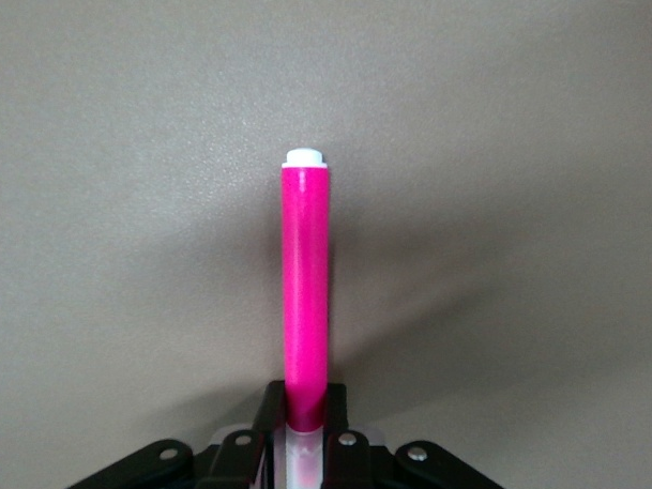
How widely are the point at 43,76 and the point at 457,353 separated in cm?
16.5

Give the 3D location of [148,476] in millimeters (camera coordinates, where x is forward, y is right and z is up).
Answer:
(100, -43, -57)

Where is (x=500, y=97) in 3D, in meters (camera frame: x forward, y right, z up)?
(0.136, 0.057, 0.048)

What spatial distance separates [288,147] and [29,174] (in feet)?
0.28

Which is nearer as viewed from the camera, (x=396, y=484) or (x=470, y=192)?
(x=396, y=484)

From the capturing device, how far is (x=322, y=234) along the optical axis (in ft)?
0.42

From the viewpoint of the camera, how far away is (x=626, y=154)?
0.14 meters

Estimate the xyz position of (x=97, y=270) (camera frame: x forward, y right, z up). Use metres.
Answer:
(0.140, -0.077, -0.009)

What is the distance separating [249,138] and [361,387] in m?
0.10

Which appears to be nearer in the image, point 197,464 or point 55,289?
point 197,464

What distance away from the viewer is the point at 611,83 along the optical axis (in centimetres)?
13.6

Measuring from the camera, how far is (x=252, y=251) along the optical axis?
0.14 metres

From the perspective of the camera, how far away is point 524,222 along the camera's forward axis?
0.465 feet

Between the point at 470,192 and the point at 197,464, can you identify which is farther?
the point at 470,192

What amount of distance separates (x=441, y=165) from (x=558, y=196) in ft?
0.14

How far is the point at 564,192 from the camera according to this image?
14.1 cm

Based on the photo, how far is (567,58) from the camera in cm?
13.5

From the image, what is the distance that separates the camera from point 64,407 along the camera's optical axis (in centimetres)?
14.6

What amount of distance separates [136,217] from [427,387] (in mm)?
118

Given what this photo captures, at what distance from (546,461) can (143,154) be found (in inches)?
7.20

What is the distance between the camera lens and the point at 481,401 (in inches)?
5.92
